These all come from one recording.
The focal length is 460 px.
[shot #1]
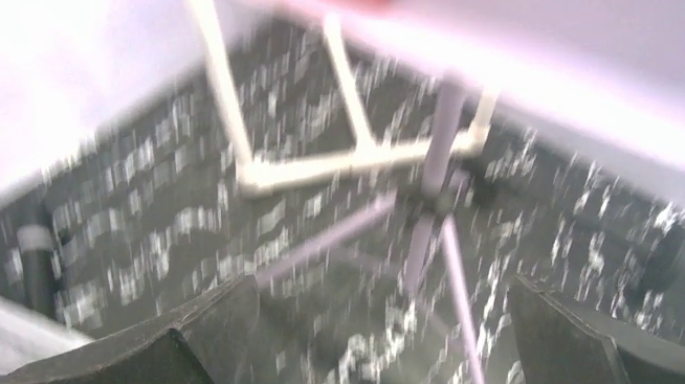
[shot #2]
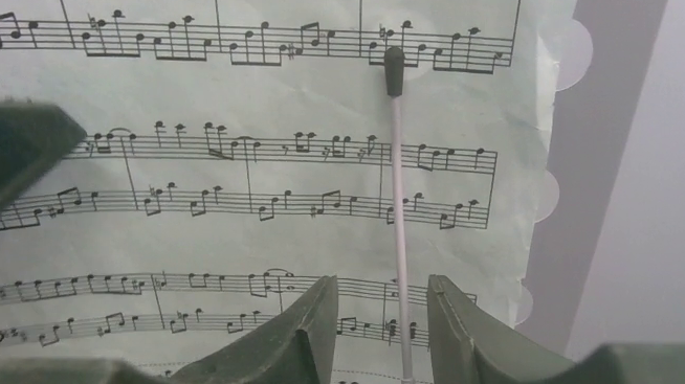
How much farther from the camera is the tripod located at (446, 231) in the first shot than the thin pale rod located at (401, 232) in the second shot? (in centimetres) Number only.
27.0

